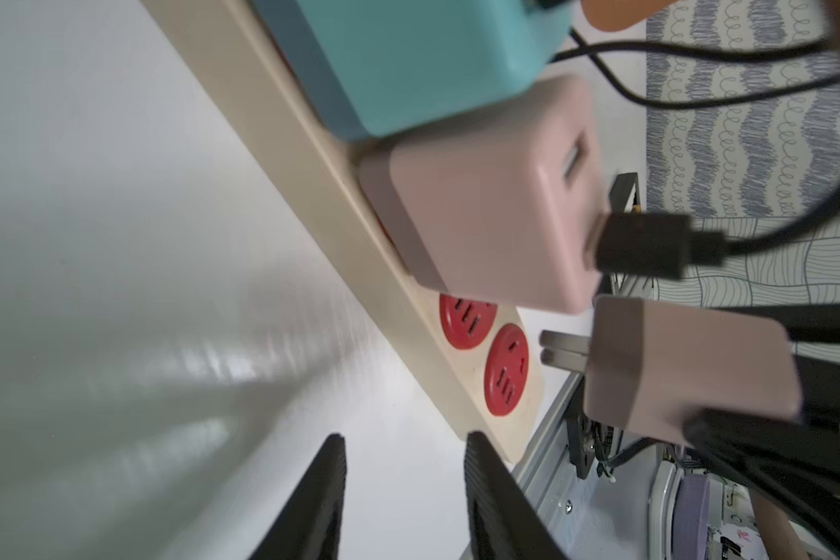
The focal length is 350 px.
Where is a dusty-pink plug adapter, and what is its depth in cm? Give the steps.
Position in the image: (670, 361)
Edges: (660, 440), (681, 305)
Apparent size = sqrt((681 - 660)^2 + (440 - 305)^2) = 137 px
Real size: about 3.8 cm
Distance = focal length * real size / apparent size = 350 * 3.8 / 137 = 9.7 cm
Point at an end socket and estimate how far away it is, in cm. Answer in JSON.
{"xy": [507, 369], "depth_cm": 14.7}
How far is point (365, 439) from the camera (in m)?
0.13
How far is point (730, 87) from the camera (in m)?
0.46
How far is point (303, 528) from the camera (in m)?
0.06
